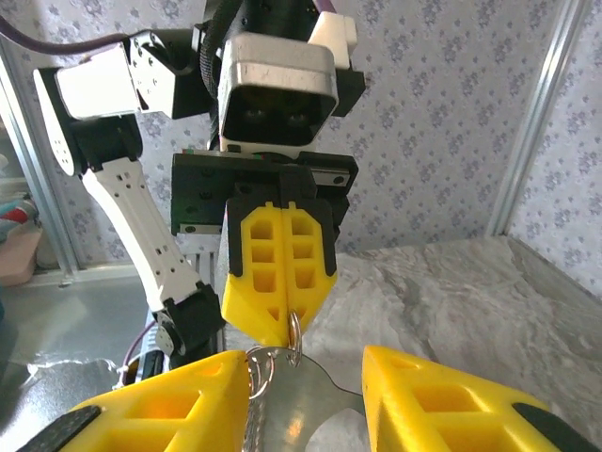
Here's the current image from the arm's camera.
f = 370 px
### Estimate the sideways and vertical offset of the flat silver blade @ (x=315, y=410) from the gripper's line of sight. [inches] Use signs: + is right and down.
(+0.2, +2.1)

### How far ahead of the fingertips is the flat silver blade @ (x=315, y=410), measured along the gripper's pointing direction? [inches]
1.1

